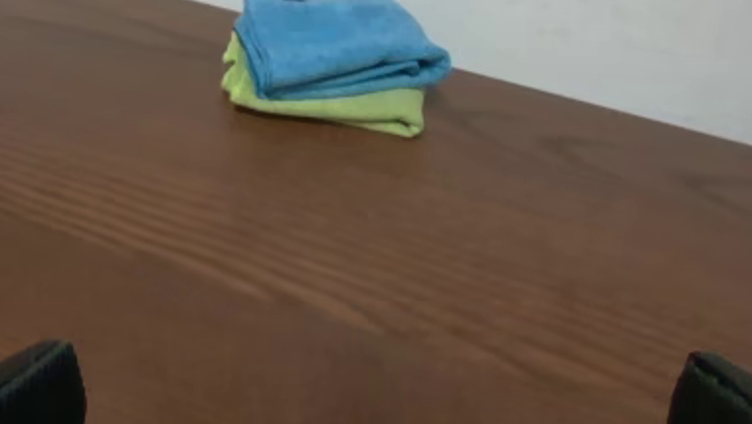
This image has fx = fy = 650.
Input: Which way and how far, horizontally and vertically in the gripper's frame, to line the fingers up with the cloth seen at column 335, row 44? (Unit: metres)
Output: Move the gripper 0.030 metres left and 0.070 metres down.
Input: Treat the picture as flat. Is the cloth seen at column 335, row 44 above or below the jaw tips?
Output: In the picture, the cloth seen at column 335, row 44 is above the jaw tips.
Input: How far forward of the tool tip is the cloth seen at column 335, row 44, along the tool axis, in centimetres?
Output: The cloth seen at column 335, row 44 is 40.3 centimetres ahead.
